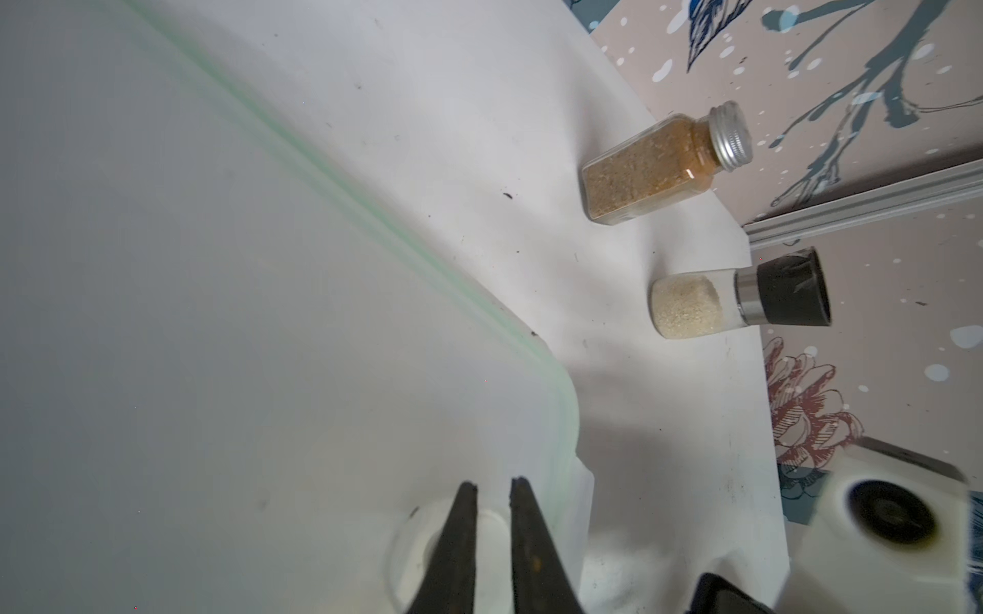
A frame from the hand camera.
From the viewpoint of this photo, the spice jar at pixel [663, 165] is 252 mm away.
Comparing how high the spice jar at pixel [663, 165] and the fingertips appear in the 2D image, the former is higher.
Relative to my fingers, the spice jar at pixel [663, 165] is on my right.
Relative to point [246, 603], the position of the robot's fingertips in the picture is higher.
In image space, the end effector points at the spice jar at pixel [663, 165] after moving up.
